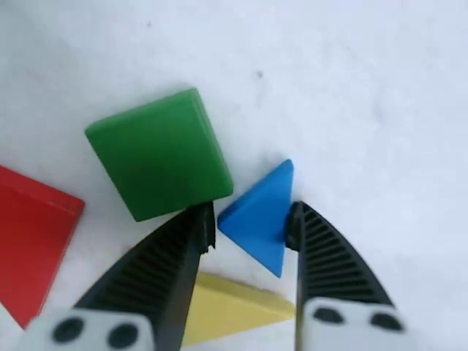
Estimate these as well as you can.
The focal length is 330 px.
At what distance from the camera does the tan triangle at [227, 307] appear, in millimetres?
133 millimetres
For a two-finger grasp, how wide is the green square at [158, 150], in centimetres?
3.5 centimetres
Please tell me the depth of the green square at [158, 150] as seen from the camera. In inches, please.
3.9 inches
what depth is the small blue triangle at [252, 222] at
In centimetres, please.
11.7 centimetres
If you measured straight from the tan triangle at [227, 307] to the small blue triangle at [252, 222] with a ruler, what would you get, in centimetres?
4.1 centimetres
